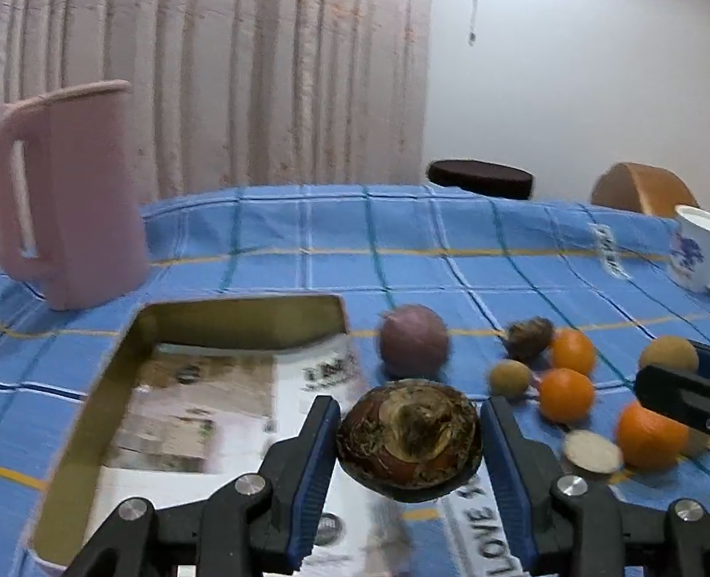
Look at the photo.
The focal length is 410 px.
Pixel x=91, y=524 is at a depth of 5.7 inches.
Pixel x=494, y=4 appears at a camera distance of 81.8 inches.
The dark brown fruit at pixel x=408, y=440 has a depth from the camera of 4.0 inches.
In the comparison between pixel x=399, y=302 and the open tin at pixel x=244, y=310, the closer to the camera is the open tin at pixel x=244, y=310.
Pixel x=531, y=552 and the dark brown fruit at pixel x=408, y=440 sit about 1.9 inches from each other.
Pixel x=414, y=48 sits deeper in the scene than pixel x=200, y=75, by 43.8 inches.
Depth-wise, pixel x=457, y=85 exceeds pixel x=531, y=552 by 92.9 inches.
